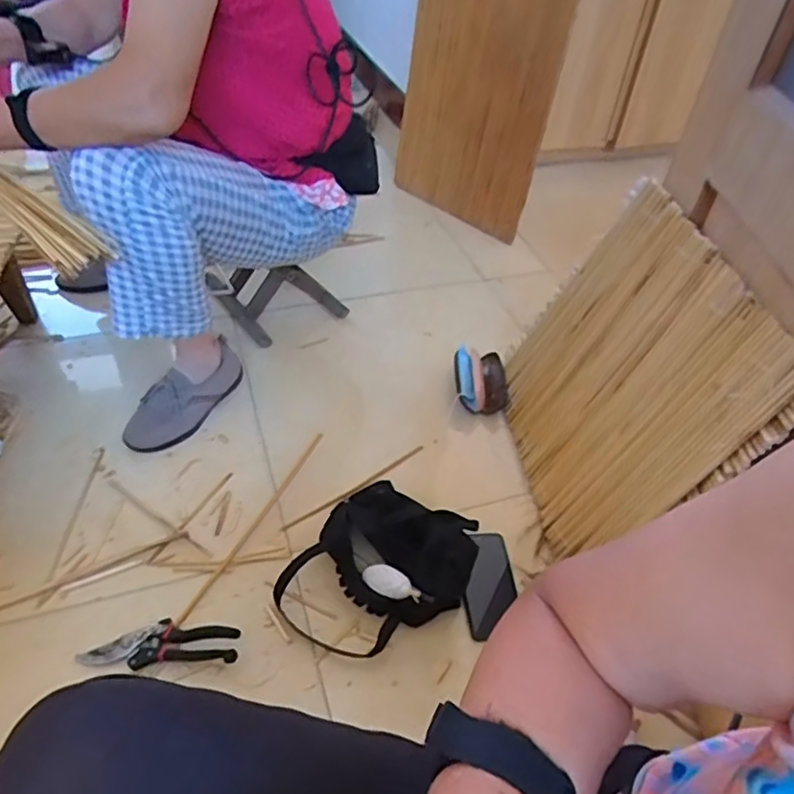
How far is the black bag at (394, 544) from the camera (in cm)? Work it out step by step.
Edges: (445, 510), (329, 651)
Physical size parallel to the image plane ≈ 25.6 cm
Apparent size = √((445 - 329)² + (651 - 510)²) = 183 px
Focal length ≈ 620 px
Distance = focal length · physical size / apparent size = 620 · 25.6 / 183 = 86.7 cm
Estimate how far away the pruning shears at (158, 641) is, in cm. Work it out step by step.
Edges: (84, 652), (237, 639)
Physical size parallel to the image plane ≈ 19.4 cm
Apparent size = √((237 - 84)² + (652 - 639)²) = 154 px
Distance = focal length · physical size / apparent size = 620 · 19.4 / 154 = 78.1 cm
